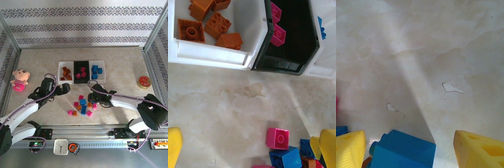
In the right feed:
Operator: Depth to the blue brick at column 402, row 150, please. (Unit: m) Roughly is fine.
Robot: About 0.09 metres.
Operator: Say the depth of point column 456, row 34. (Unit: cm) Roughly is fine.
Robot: About 11 centimetres.
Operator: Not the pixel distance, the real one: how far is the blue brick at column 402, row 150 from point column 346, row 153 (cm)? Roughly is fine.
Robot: About 4 centimetres.
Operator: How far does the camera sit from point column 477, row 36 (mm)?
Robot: About 105 millimetres.
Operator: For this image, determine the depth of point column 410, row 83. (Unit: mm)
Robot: About 115 millimetres.
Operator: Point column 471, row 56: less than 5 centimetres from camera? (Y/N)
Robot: N.
